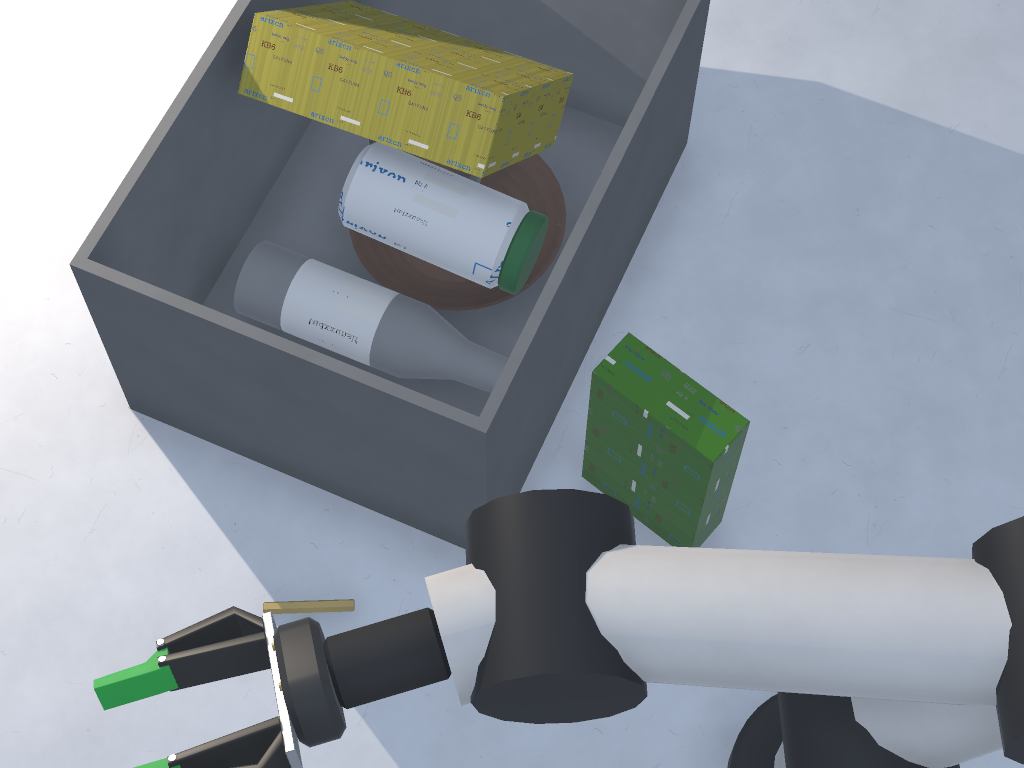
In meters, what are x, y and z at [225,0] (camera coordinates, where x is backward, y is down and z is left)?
(-1.567, -0.330, 0.246)

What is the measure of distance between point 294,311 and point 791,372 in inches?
15.15

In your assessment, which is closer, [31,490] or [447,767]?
[447,767]

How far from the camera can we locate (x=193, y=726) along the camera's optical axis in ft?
4.21

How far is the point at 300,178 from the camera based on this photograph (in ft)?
4.87

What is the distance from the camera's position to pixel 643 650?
104.2cm

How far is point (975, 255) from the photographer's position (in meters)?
1.46

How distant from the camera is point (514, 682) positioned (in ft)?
3.42

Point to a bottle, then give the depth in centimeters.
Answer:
(359,319), 136.0 centimeters

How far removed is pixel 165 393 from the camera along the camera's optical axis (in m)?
1.33

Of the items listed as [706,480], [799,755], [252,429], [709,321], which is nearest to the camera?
[799,755]

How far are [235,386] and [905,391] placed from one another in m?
0.52

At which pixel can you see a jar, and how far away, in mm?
(442, 217), 1333 mm

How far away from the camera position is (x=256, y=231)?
4.792 ft

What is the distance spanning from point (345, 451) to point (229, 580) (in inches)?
5.64

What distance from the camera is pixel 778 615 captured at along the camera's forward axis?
1007 mm

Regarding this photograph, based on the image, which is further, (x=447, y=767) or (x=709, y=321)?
(x=709, y=321)

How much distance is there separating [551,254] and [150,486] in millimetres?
355

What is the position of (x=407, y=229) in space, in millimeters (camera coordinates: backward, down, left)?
(-1341, -114, 77)
